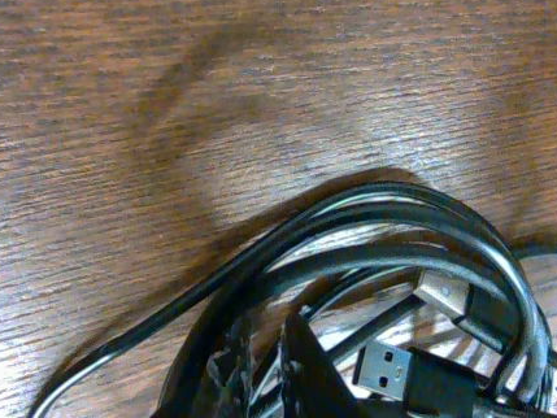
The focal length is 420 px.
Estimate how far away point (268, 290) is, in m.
0.09
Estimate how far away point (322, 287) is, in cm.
10.4
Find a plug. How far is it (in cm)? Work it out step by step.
Location: (410, 377)
Edge pixels: (356, 368), (475, 395)
Size in the image = √((475 - 356)² + (395 - 368)²) = 122 px
Real size ≈ 3.2 cm
Depth = focal length × real size / size in the image = 420 × 3.2 / 122 = 11.0 cm
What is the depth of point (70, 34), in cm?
6.9
